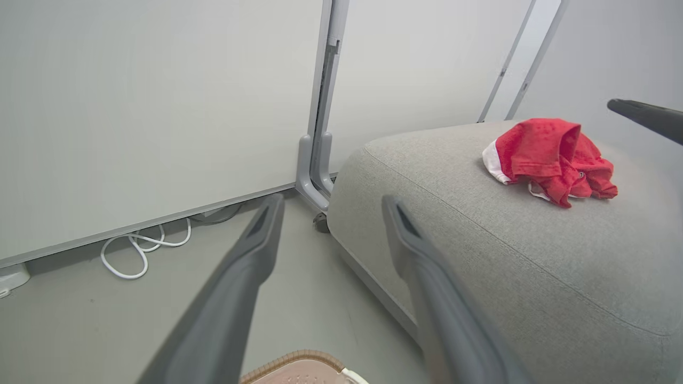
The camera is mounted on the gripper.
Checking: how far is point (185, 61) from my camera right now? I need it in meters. 0.500 m
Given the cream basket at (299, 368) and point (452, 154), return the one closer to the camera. the cream basket at (299, 368)
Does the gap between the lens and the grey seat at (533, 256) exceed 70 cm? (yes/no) no
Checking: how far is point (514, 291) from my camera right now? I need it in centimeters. 32.0 cm
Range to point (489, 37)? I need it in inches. 43.8 in
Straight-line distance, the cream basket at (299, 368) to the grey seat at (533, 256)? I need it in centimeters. 34.8 cm
